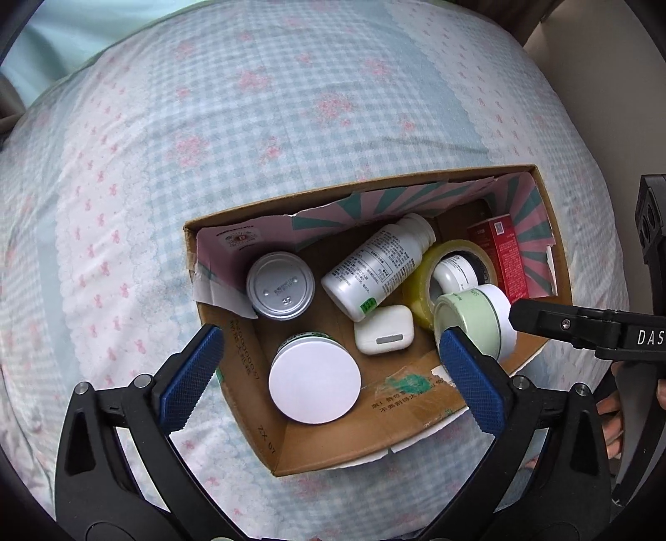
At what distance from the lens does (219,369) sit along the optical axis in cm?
12.3

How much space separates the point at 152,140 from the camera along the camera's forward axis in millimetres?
225

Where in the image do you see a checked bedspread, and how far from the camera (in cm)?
(291, 104), 25.5 cm

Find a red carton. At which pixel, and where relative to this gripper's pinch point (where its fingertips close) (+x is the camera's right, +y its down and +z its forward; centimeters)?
(502, 249), offset (18.1, -4.1, 10.1)

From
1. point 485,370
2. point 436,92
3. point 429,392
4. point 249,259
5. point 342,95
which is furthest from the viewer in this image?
point 436,92

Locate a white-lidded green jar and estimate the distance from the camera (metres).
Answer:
(314, 383), 0.169 metres

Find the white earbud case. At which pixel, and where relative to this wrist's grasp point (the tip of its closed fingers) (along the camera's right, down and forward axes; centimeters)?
(383, 329), offset (4.5, 3.2, 8.8)

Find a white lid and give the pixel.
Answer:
(504, 322)

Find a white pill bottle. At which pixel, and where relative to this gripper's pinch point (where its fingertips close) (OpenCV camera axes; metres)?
(376, 266), offset (0.034, -0.026, 0.068)

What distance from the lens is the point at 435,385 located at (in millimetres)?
176

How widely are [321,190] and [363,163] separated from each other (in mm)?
134

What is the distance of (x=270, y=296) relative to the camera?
0.187 meters

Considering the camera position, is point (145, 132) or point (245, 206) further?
point (145, 132)

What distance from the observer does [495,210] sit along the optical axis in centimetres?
26.5

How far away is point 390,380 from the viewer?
20.5cm

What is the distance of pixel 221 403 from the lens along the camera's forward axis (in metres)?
0.204

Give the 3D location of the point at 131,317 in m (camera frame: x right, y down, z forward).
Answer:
(-0.208, 0.064, 0.197)

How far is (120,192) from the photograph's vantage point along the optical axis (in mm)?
211

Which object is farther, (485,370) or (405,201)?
(405,201)

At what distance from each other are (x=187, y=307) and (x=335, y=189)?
17.7 centimetres

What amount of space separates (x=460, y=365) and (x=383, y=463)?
22.5 centimetres

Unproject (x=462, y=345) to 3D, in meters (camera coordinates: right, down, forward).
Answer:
(0.053, 0.037, 0.091)

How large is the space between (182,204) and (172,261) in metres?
0.058
